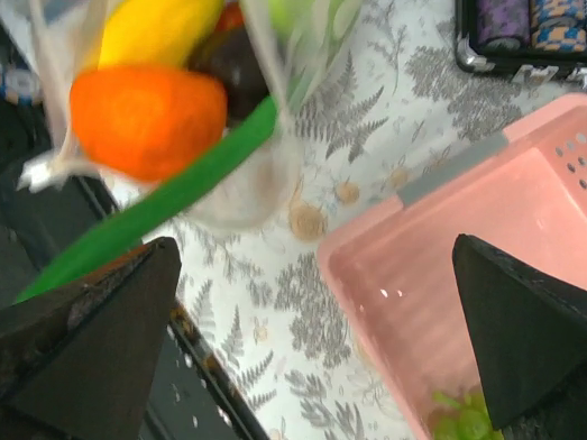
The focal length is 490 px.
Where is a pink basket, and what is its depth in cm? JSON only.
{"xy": [566, 201], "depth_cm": 38.1}
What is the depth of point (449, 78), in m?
0.407
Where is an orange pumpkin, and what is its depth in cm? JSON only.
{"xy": [149, 111], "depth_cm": 22.0}
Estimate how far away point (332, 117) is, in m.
0.402
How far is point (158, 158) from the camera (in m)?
0.227
